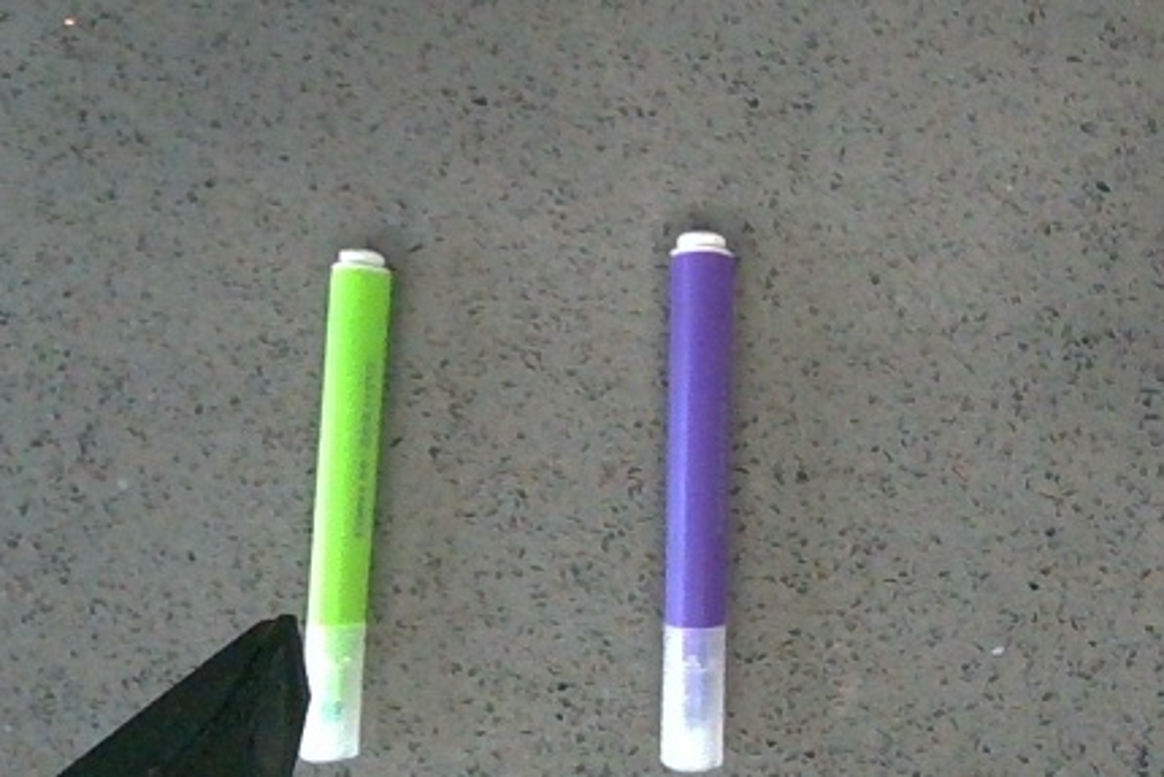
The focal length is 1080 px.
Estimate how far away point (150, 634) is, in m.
0.293
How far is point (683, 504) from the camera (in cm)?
26.8
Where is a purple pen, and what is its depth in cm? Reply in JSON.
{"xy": [702, 269], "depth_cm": 26.7}
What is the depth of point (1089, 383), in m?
0.266
